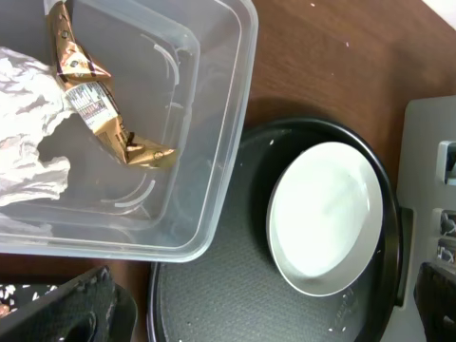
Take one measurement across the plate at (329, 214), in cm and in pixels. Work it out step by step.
True span ≈ 18.6 cm
Edges: (324, 142), (324, 295)
Apparent span = 295 − 142 = 153 px
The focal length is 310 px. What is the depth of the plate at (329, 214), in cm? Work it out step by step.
Depth = focal length × true span ÷ apparent span = 310 × 18.6 ÷ 153 = 37.7 cm
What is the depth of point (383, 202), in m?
0.451
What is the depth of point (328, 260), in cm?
40.1
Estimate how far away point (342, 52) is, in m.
0.417
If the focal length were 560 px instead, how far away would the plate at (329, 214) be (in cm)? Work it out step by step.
Depth = focal length × true span ÷ apparent span = 560 × 18.6 ÷ 153 = 68.1 cm
